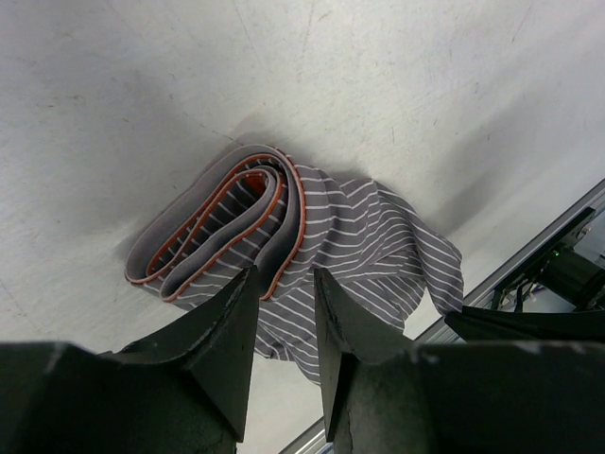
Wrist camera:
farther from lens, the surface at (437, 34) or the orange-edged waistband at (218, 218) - the surface at (437, 34)
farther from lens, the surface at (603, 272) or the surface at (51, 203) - the surface at (603, 272)
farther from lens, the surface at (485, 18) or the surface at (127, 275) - the surface at (485, 18)
